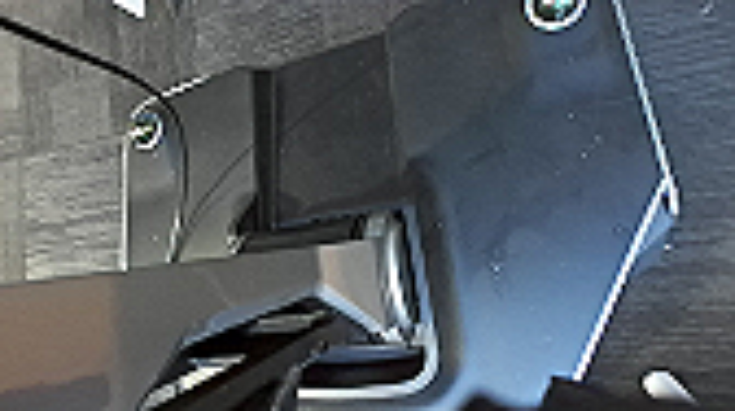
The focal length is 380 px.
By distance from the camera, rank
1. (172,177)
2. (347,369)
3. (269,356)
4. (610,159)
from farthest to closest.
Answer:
(172,177) → (347,369) → (610,159) → (269,356)

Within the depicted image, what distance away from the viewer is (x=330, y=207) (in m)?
0.465

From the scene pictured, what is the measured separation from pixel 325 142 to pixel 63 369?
0.411 metres

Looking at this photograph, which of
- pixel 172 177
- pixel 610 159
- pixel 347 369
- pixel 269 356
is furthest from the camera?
pixel 172 177

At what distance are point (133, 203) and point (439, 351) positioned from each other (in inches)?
18.25

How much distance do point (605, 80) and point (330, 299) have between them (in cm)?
33.0

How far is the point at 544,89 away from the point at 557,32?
0.197 ft

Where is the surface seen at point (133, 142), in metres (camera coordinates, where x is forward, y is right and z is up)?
(0.561, -0.329, 0.098)

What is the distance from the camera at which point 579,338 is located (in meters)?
0.337

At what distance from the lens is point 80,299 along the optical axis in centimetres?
11.1

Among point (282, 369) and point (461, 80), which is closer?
point (282, 369)

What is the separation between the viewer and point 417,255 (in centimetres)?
36.2

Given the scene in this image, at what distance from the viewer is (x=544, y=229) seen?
36.0 centimetres

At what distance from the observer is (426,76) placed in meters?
0.425

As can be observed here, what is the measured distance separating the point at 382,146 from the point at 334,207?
3.70 inches

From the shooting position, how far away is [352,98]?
494 millimetres

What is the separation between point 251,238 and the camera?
38.8 cm

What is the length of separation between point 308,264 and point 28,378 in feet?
0.485

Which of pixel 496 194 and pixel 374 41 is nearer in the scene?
pixel 496 194

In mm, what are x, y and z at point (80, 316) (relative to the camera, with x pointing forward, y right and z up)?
(109, -79, -31)

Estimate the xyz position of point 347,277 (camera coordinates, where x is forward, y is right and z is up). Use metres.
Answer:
(0.269, -0.006, -0.049)

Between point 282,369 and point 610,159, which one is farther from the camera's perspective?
point 610,159

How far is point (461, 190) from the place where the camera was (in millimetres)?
392
